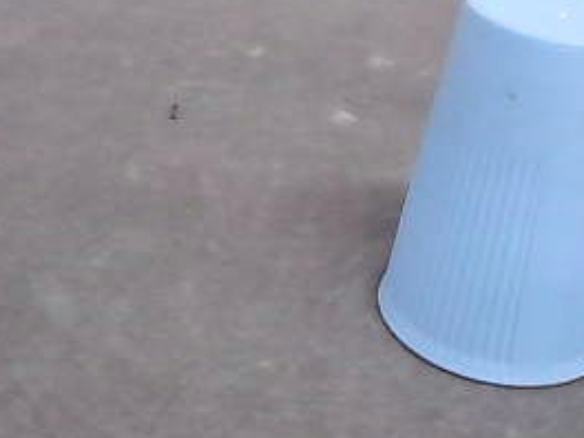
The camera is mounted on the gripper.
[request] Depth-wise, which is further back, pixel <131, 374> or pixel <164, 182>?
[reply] pixel <164, 182>
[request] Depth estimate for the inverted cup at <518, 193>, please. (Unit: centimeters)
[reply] around 28.7 centimetres
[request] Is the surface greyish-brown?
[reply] Yes, the surface is a greyish-brown colour.
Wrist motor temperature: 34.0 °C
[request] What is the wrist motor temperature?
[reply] 34.0 °C
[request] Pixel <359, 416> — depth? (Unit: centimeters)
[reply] around 29.8 centimetres
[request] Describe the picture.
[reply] A light blue cup sits upside down on a greyish-brown surface with a few pale spots and a small dark speck.
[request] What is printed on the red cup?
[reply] The cup is light blue, not red, and no print is visible on it, only ridges.
